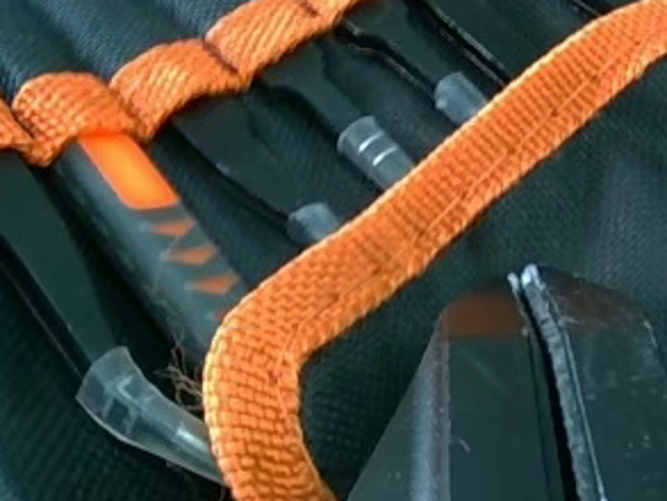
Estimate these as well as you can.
**Question:** What's farther from the viewpoint: point (401,58) or point (89,479)?
**Answer:** Point (401,58).

**Question:** Point (78,137) is less than 8 inches from camera, true?
**Answer:** Yep.

**Question:** Point (340,210) is less than 2 inches from camera, true?
**Answer:** Nope.

**Question:** Find the distance between point (451,420) and point (545,124). Round it.
**Answer:** About 2 inches.

**Question:** Is point (451,420) farther from the camera than point (190,215), or is it the other way around?
**Answer:** Point (190,215).

